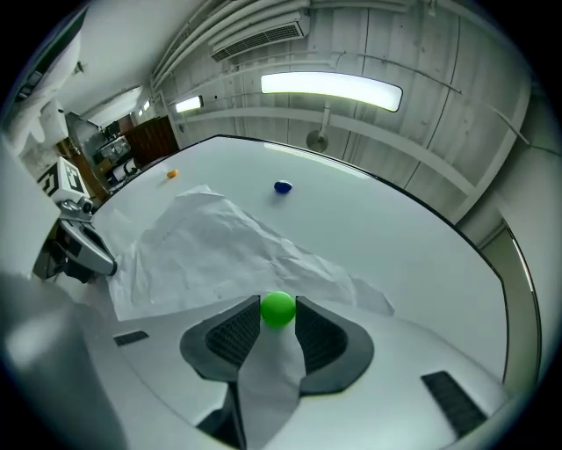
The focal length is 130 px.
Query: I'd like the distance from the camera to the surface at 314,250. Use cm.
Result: around 14.2 cm
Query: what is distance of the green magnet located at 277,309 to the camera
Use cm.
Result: around 9.9 cm
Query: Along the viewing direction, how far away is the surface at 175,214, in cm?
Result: around 18.0 cm
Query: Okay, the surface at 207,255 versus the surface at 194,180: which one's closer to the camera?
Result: the surface at 207,255
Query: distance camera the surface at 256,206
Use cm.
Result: around 18.6 cm
